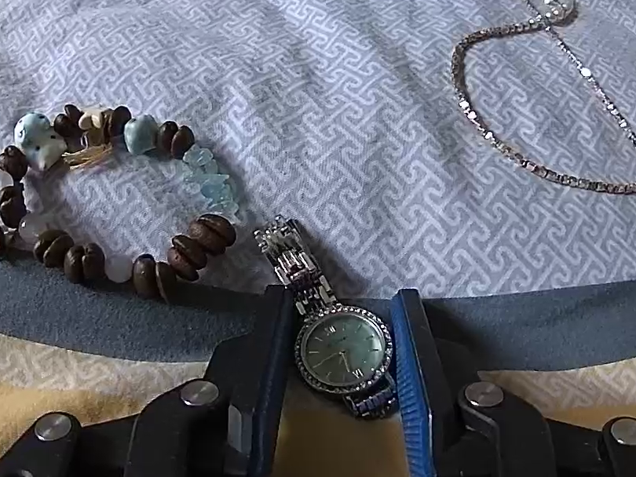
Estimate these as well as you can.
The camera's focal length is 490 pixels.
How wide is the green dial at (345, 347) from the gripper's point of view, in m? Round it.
0.02 m.

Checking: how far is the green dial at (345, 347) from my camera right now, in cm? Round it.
10 cm.

